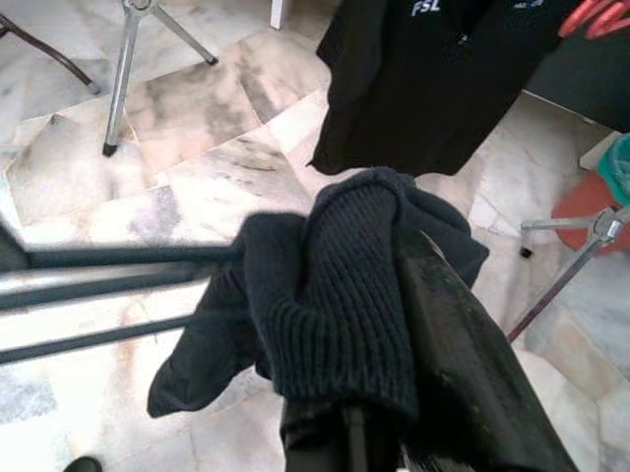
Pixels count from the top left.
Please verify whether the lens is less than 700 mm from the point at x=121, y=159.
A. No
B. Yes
A.
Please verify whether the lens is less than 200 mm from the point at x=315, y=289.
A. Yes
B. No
A.
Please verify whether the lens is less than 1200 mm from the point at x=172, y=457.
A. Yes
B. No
A.
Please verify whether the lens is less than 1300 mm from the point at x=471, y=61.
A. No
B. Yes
B.
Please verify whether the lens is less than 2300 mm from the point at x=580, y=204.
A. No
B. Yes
B.
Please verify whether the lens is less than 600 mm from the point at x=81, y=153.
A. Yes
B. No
B.
